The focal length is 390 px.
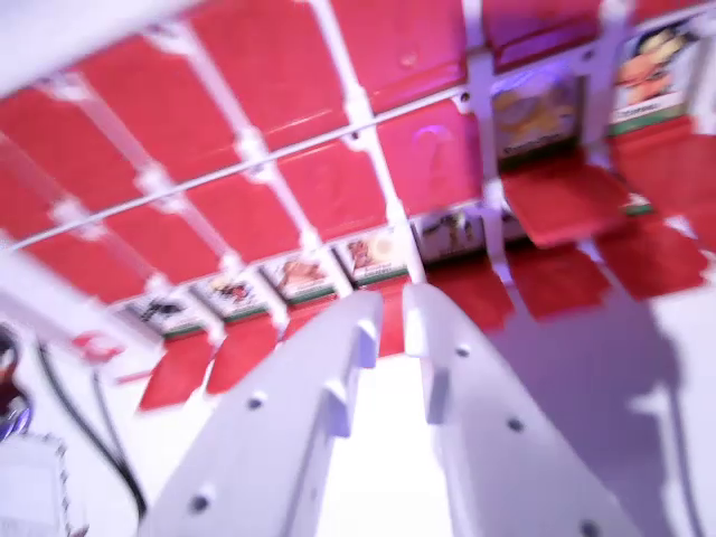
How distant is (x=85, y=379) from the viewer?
21.1cm

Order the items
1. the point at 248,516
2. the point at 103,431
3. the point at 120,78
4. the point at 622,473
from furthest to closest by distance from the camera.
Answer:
the point at 103,431 > the point at 622,473 > the point at 120,78 > the point at 248,516

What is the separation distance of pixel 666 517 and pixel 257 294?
0.199m

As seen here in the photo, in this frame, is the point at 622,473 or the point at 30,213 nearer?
the point at 30,213

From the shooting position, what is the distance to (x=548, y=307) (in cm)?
12.9

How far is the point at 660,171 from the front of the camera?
0.359ft

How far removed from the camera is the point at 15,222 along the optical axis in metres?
0.122

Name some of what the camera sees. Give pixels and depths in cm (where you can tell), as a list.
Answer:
- white rod [224,173]: 11.4 cm
- black cable [84,425]

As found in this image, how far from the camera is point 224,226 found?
0.422ft

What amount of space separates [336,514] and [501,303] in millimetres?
142

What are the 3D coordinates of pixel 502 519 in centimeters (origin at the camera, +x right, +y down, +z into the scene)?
(1.7, 3.1, 4.5)

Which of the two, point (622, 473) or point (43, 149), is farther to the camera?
point (622, 473)

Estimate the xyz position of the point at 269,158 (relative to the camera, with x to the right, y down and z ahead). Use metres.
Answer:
(-0.026, -0.028, 0.111)

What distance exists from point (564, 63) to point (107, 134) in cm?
12.0

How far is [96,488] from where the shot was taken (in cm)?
21.4

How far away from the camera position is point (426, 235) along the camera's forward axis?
148 millimetres

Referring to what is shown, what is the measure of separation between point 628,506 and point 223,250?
199mm

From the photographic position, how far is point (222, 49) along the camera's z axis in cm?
9.0
